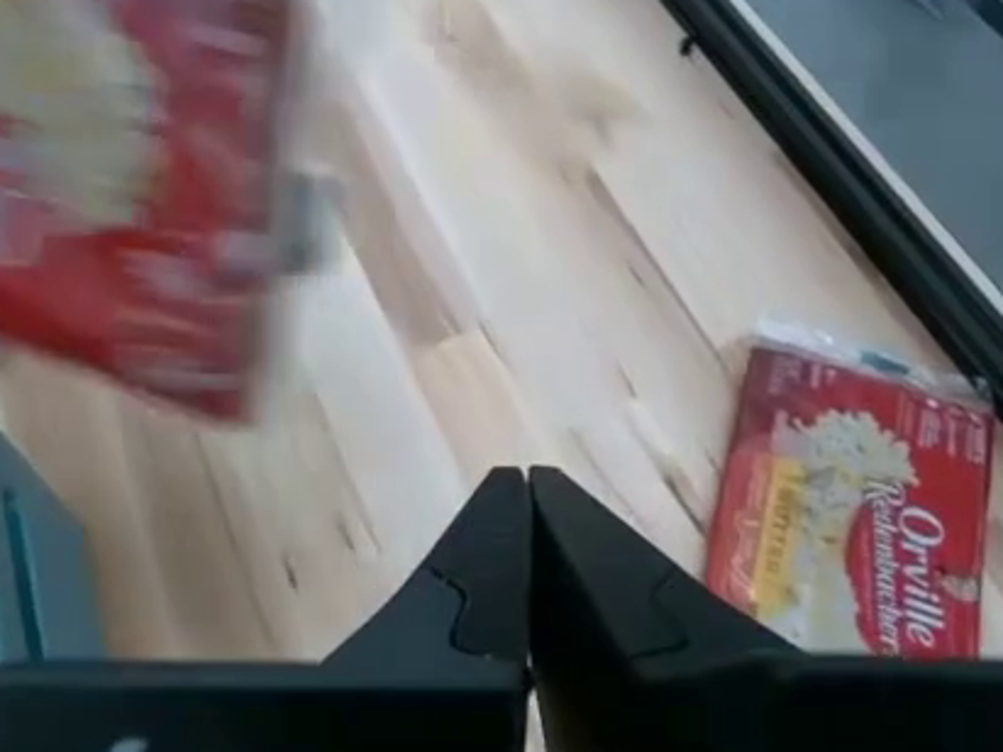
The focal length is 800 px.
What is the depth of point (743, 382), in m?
0.359
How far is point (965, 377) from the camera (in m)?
0.359
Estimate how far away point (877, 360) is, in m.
0.356
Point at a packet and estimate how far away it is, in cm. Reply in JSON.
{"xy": [850, 526], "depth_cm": 31.8}
